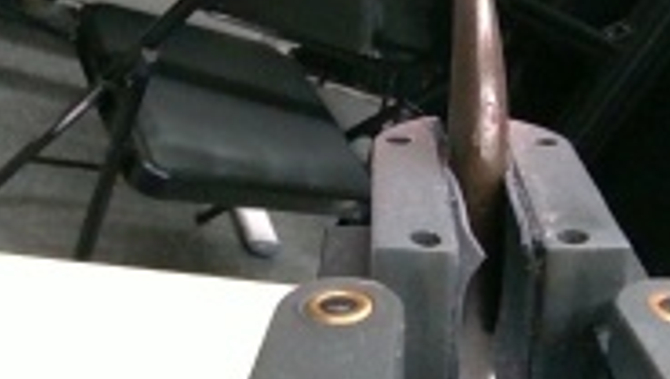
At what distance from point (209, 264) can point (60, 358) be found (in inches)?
46.16

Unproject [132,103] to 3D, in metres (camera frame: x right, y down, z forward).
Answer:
(-0.239, -0.103, 0.977)

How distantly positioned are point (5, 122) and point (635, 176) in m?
1.184

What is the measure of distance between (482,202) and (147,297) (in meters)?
0.354

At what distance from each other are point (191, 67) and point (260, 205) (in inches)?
9.60

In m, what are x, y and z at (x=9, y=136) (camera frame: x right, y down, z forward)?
(-0.610, -0.100, 1.561)

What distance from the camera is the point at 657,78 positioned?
1.274m

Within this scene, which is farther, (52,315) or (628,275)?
(52,315)

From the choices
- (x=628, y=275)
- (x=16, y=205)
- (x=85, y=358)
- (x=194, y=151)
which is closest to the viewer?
(x=628, y=275)

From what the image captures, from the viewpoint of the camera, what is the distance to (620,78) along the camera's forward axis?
126.1cm

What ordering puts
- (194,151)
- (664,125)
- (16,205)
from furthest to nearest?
(16,205) → (664,125) → (194,151)

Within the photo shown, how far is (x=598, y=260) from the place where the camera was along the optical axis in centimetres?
8.0

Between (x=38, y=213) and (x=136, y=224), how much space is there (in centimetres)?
17.4

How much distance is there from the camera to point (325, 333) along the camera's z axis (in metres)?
0.072

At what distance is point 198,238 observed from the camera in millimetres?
1573

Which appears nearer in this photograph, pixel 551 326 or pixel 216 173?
pixel 551 326

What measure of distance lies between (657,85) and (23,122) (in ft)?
3.941

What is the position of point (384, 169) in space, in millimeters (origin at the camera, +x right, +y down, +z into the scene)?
(6, -3, 99)

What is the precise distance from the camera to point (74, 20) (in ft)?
6.502

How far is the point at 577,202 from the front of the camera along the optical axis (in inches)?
3.52

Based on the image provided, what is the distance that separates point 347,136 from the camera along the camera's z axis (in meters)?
1.262

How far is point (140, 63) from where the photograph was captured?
3.105 ft
